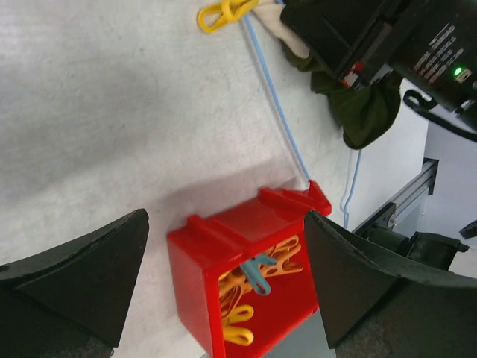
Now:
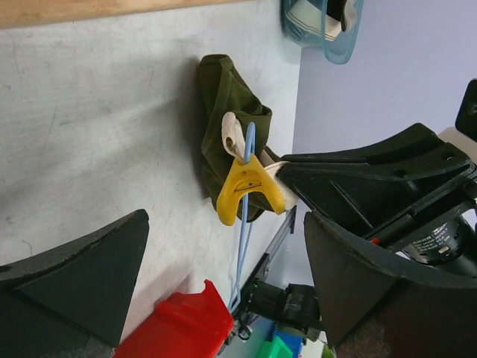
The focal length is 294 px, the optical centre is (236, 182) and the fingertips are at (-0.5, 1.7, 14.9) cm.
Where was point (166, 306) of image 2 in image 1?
[268, 190]
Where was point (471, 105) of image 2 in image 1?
out of view
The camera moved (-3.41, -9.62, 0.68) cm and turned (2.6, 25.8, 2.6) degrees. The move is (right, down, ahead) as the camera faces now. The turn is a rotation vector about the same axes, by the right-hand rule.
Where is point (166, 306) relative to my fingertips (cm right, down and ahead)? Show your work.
Same point in image 1: (268, 190)
Lens distortion: small
Corrected for the turn = (268, 190) rotated by (-2.6, -25.8, -2.6) degrees = (132, 206)
Shift in y = 206 − 306 = -100 px
Pixels from centre = 206 − 182 = 24 px
Depth = (focal length × move down − pixels from centre × move ahead) / shift = (294 × (-9.62) − 24 × 0.68) / (-100) = (-2828.28 − 16.32) / (-100) = -2844.6 / (-100) = 28.4 cm
Right of the camera = (x − centre x) × depth / focal length = (166 − 236) × 28.4 / 294 = -6.8 cm
Down from the camera = (y − centre y) × depth / focal length = (306 − 182) × 28.4 / 294 = 12.0 cm
Offset = (right, down, depth) − fingertips = (-6.8, 12.0, 28.4) − (-0.5, 1.7, 14.9) = (-6.3, 10.3, 13.5) cm
Would closing now pinch that exact spot? no
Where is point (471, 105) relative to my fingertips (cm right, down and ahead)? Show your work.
Same point in image 1: out of view, so can't triangulate
Depth ≈ 21.7 cm
Right of the camera ≈ 17.6 cm
Down from the camera ≈ -5.7 cm
Offset = (right, down, depth) − fingertips = (17.6, -5.7, 21.7) − (-0.5, 1.7, 14.9) = (18.1, -7.4, 6.8) cm
Would closing now pinch that exact spot? no
